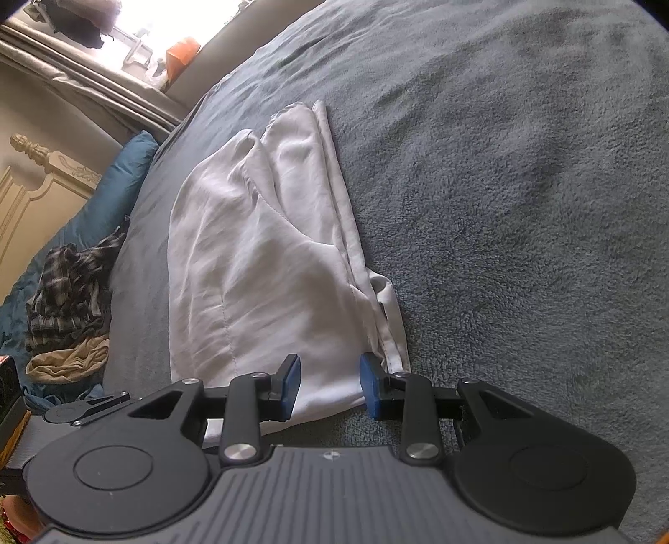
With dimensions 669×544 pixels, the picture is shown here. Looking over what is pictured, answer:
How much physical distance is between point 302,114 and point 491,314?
0.751 feet

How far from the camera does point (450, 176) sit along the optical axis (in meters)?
0.162

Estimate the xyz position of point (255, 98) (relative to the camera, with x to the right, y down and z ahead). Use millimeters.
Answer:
(-128, -312, 439)

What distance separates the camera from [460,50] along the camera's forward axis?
189 mm

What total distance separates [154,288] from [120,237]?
48.1cm

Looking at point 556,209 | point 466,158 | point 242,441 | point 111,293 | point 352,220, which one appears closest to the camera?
point 242,441

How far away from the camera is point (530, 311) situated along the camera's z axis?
114 mm

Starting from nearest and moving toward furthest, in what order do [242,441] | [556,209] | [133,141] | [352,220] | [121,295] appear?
[242,441]
[556,209]
[352,220]
[121,295]
[133,141]

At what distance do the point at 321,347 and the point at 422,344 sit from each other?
2.16 inches

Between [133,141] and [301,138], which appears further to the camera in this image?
[133,141]

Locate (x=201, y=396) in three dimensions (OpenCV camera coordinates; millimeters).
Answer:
(-39, 32, 83)

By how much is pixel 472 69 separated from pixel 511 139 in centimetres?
8.5

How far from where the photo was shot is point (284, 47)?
20.13 inches

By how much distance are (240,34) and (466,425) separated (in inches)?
67.38

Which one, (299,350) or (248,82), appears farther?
(248,82)

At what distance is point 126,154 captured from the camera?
0.918 meters

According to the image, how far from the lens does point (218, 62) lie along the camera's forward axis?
48.56 inches

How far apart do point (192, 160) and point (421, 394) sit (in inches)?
23.03

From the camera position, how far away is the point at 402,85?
0.213 metres

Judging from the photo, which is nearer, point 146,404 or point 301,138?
point 146,404

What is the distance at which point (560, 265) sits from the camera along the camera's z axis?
0.111 meters

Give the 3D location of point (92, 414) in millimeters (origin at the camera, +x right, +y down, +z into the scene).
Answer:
(-183, 97, 171)

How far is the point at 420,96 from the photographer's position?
19.7 centimetres
